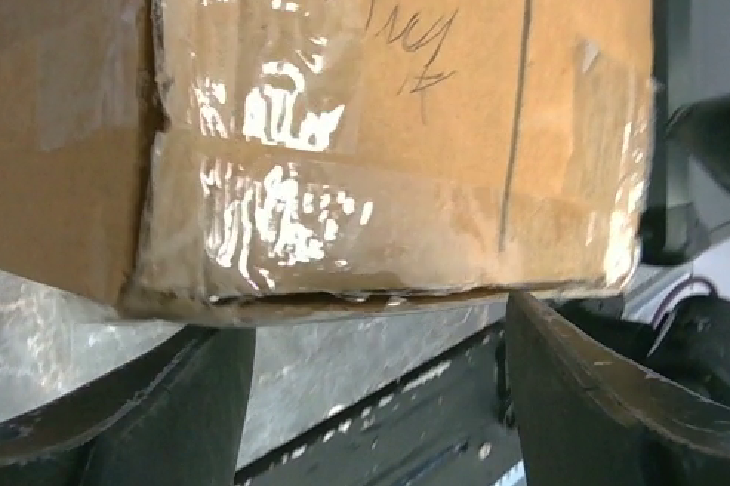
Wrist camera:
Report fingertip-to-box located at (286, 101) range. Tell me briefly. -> About 58 mm from the box.
